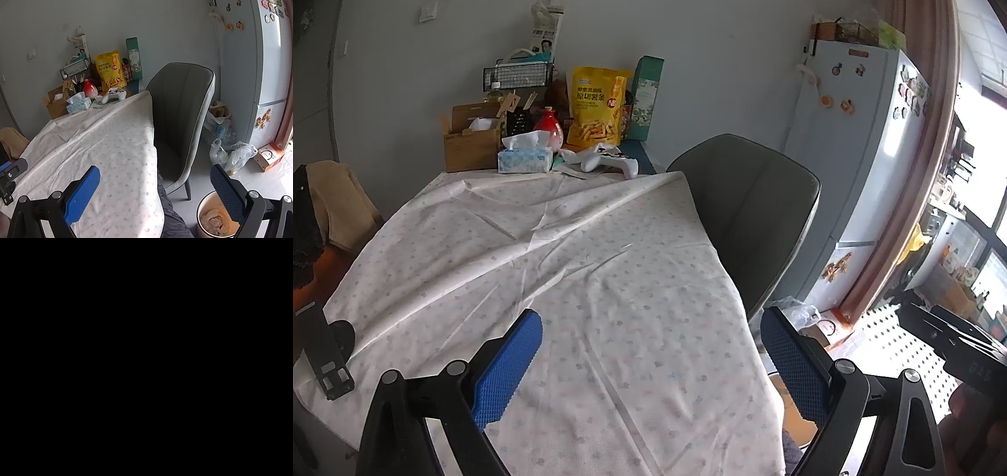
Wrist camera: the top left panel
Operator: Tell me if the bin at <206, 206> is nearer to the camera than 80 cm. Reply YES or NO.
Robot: YES.
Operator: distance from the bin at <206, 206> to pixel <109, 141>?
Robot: 56.7 cm.
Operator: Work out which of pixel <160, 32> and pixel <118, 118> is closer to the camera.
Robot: Pixel <118, 118>.
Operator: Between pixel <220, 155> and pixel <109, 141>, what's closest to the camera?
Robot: Pixel <109, 141>.
